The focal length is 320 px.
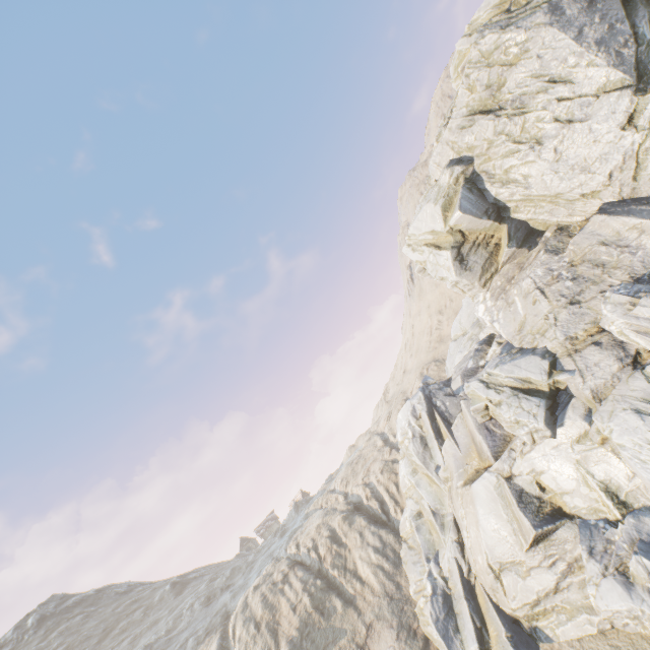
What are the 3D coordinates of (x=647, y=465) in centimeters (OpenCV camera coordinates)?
(1222, 533, 1232)

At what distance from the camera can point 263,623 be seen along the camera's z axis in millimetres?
28828

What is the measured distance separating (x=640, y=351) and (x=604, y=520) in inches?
293

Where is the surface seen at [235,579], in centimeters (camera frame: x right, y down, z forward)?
(-1429, 4044, 5166)

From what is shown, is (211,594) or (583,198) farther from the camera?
(211,594)

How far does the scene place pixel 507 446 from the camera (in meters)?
18.8

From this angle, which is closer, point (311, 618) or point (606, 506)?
point (606, 506)

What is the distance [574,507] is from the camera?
48.8 ft

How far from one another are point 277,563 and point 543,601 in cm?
3074

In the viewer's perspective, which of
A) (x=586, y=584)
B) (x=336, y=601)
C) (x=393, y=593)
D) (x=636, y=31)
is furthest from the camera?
(x=336, y=601)

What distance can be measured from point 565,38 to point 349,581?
126ft

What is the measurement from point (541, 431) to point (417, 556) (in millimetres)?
13359

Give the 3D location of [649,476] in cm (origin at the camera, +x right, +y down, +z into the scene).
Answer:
(1214, 568, 1216)

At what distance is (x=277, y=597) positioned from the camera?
99.8ft

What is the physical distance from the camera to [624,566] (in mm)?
12367

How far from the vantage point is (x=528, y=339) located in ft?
65.4

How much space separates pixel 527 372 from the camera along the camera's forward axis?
1836cm

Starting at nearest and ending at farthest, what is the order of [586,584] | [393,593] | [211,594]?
1. [586,584]
2. [393,593]
3. [211,594]

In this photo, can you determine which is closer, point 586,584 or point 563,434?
point 586,584

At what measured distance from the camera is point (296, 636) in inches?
988

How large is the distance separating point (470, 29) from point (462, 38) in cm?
62

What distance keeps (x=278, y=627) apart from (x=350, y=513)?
1115 cm

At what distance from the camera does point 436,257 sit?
2692 cm
